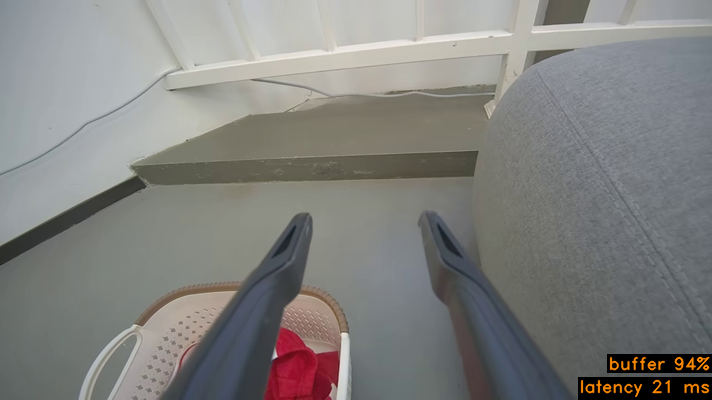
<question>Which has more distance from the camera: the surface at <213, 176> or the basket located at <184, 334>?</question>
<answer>surface at <213, 176></answer>
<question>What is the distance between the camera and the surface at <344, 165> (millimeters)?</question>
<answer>649</answer>
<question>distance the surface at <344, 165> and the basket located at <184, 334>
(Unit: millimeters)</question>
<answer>440</answer>
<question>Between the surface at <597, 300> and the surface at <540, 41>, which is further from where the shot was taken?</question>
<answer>surface at <540, 41></answer>
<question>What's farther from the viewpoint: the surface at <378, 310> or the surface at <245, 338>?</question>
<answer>surface at <378, 310></answer>
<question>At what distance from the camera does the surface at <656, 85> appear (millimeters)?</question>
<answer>187</answer>
